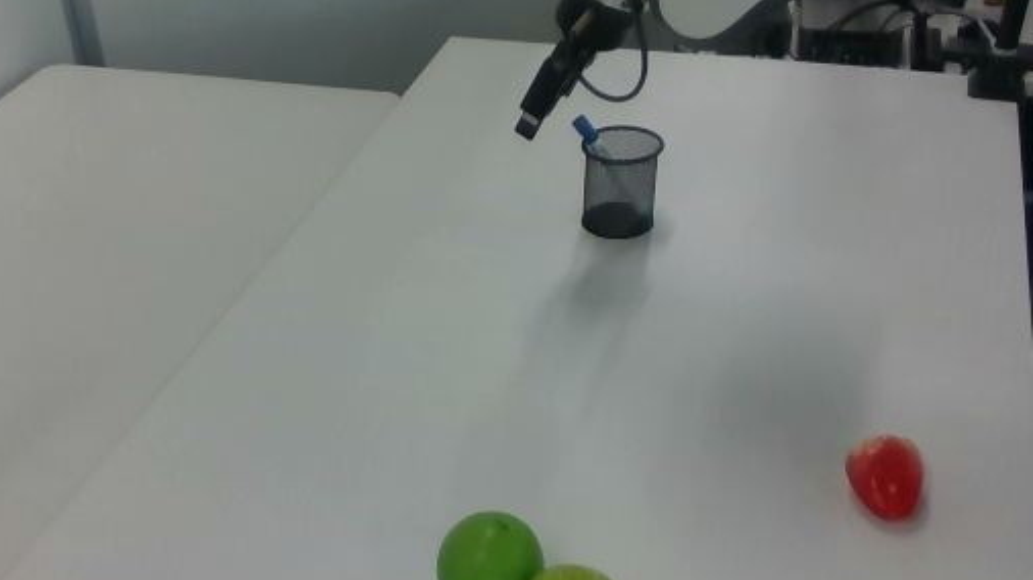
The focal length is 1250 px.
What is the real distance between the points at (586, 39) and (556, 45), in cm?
4.6
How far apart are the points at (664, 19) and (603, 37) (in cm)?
14.9
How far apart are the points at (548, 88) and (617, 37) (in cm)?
7.9
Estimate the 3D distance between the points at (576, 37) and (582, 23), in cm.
1.6
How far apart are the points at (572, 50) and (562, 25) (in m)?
0.025
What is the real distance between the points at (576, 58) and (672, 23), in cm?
18.2
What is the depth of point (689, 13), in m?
1.001
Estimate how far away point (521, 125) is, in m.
1.252
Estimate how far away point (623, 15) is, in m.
1.156
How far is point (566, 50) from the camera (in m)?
1.192
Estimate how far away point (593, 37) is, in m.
1.172
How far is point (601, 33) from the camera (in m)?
1.168
